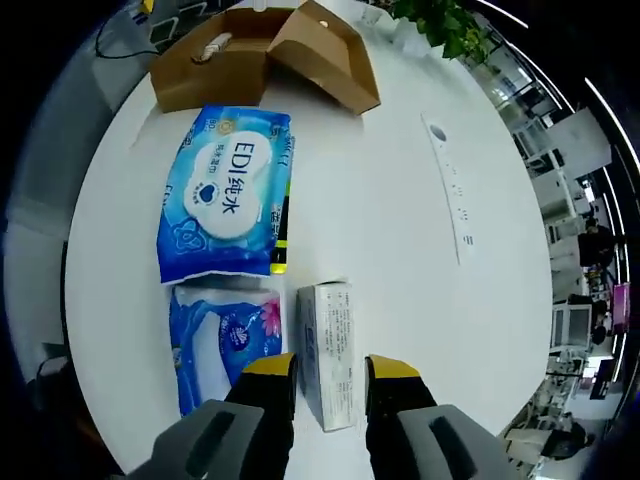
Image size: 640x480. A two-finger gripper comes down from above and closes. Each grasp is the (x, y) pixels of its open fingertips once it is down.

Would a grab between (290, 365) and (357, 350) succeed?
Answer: Yes

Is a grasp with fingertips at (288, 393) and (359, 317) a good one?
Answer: Yes

